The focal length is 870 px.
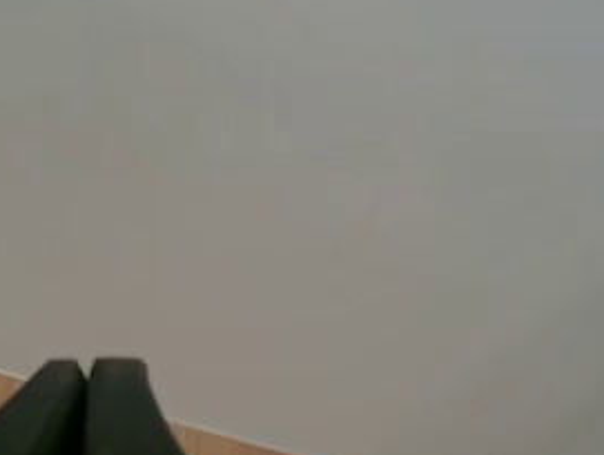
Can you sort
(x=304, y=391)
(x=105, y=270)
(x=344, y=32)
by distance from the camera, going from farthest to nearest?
(x=304, y=391), (x=105, y=270), (x=344, y=32)

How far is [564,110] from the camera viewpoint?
16.87 inches

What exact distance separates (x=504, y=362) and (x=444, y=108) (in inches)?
6.04

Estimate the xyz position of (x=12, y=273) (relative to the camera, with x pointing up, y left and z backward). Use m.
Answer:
(-0.025, 0.158, -0.460)

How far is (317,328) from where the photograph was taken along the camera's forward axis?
48.1cm

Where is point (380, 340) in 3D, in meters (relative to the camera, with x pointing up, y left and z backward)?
(-0.060, -0.041, -0.485)

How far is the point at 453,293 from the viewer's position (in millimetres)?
473

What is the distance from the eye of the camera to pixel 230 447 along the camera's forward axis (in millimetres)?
509

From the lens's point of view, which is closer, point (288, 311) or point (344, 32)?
point (344, 32)

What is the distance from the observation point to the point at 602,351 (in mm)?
494

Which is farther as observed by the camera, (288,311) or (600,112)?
(288,311)

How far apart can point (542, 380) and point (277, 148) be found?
7.89 inches

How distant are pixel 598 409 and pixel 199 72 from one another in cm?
29.2

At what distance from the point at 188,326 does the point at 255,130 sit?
0.398 feet

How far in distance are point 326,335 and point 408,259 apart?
6.3 cm

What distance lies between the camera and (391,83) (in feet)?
1.372

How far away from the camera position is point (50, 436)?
3.53 inches

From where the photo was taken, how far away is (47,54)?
40.4cm

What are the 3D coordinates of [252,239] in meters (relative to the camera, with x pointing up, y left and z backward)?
(-0.006, 0.027, -0.455)

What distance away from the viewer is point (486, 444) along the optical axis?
0.520m

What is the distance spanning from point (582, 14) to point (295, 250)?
179 millimetres

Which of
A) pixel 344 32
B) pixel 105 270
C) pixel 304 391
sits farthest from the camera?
pixel 304 391
